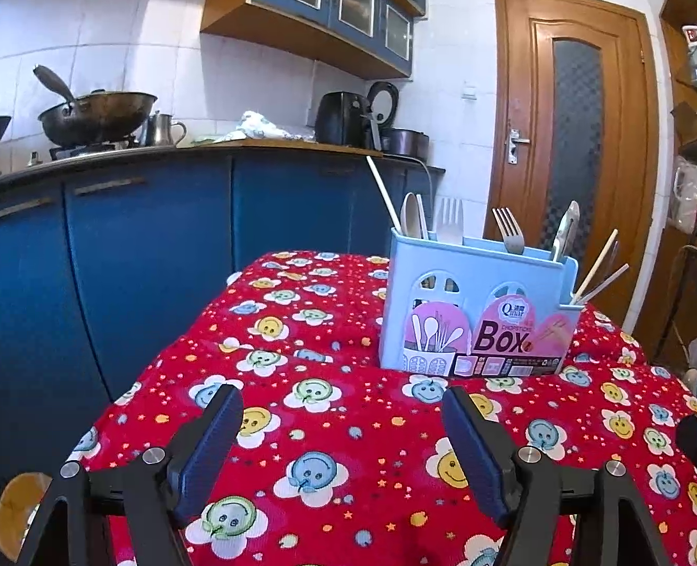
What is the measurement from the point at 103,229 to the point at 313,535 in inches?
23.45

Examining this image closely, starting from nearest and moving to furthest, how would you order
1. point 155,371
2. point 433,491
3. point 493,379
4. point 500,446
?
point 500,446 < point 433,491 < point 155,371 < point 493,379

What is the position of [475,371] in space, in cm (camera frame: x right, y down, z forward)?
(10.8, 7.3, 25.1)

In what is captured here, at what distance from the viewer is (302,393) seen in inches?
8.76

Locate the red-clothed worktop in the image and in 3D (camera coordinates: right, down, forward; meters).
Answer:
(353, 448), at (0.003, 0.100, 0.177)

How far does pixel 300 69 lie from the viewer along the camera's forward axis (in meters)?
1.283

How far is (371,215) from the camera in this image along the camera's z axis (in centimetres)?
118.1

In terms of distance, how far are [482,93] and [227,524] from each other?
1.800 meters

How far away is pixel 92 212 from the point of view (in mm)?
434

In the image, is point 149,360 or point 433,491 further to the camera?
point 149,360

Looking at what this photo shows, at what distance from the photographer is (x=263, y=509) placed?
131mm

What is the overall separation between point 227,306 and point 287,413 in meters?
0.178

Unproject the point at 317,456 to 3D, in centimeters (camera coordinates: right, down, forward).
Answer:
(-1.8, 10.1, 16.9)

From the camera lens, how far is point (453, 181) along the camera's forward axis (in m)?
1.573

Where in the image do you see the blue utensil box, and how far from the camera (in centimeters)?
(478, 312), 23.6 centimeters

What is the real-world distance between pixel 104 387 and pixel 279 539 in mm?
636

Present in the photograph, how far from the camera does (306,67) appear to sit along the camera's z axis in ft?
4.269

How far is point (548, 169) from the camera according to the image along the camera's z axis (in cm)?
124.8

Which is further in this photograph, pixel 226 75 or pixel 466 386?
pixel 226 75
